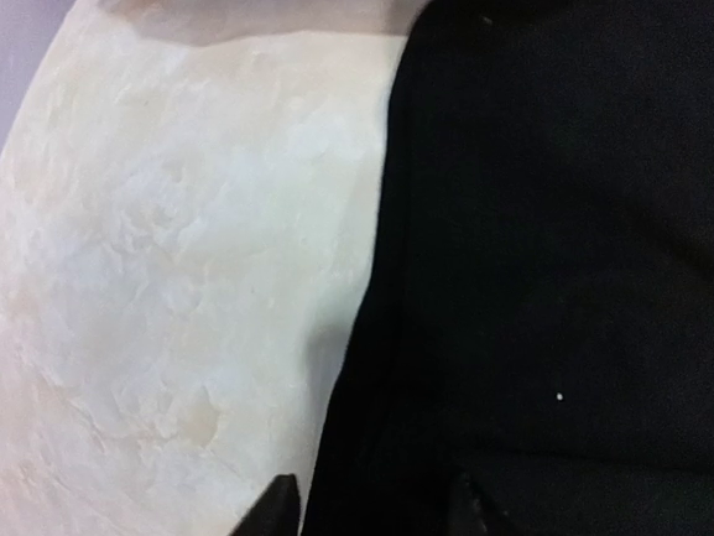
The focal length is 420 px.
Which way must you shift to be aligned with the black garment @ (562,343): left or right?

right

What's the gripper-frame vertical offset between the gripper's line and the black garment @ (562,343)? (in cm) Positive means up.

+2.3

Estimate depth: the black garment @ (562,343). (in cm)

11.2

